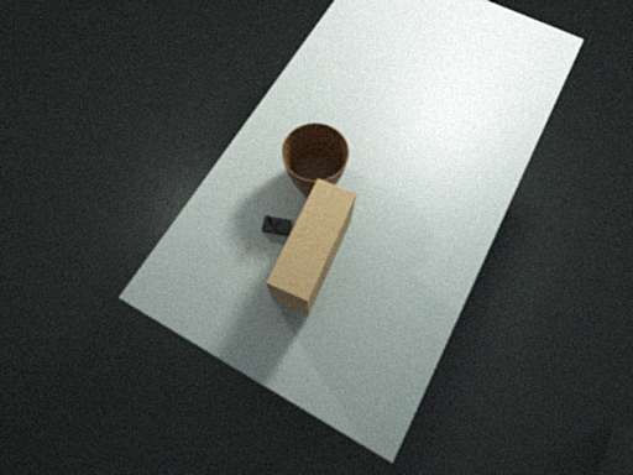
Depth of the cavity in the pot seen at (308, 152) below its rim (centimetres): 11
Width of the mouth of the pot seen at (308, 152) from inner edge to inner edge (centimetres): 15
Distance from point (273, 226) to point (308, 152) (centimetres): 21
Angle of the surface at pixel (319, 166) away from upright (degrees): 90
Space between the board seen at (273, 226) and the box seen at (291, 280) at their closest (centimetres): 3
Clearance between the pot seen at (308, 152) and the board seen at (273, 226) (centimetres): 8
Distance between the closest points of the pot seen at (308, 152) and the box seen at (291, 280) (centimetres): 1
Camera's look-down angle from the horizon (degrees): 70
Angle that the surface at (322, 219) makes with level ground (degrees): 0
